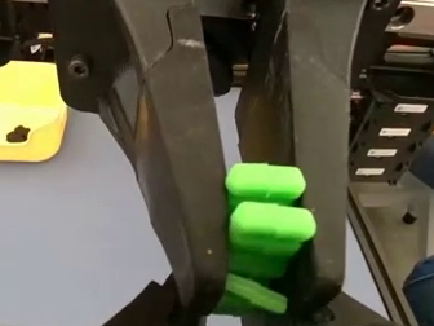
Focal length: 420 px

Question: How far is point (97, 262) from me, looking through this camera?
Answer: Around 34.9cm

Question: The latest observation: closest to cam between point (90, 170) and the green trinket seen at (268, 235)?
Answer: The green trinket seen at (268, 235)

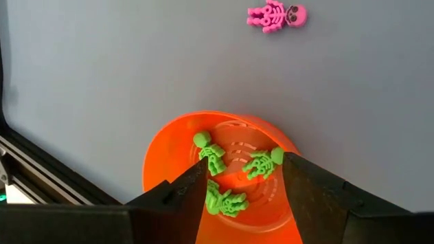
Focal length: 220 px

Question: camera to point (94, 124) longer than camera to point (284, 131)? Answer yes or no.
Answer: Yes

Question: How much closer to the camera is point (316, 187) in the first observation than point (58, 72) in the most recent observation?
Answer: 18.3cm

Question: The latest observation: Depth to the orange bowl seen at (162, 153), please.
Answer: Around 16.2cm

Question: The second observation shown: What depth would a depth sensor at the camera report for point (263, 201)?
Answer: Around 16.7cm

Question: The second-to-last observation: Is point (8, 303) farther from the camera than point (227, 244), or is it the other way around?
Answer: Point (8, 303)

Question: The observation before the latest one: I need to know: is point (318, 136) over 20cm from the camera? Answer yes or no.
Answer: No

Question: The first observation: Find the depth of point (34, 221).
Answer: Around 36.8cm

